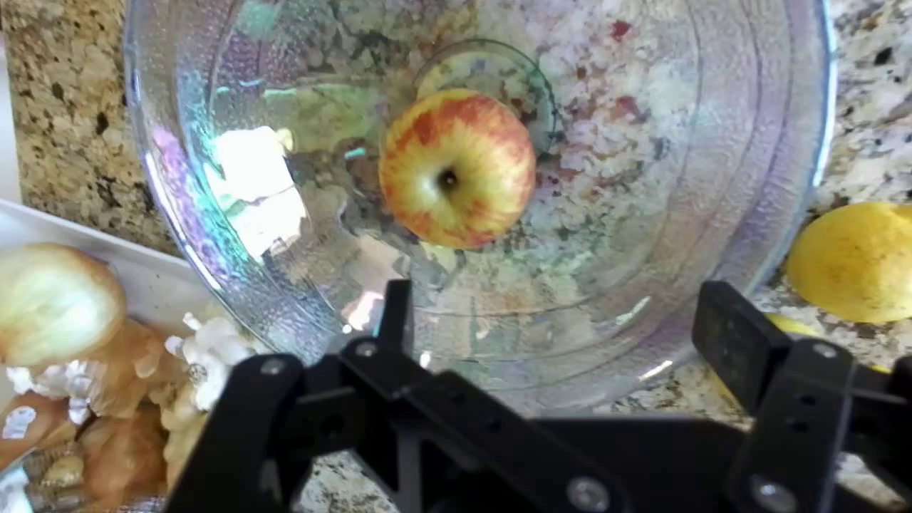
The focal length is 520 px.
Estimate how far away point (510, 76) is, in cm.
29.8
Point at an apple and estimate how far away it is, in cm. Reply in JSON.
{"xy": [457, 159], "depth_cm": 25.1}
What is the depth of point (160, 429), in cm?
44.6
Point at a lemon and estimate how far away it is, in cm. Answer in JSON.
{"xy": [850, 258], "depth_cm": 25.6}
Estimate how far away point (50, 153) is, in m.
0.39
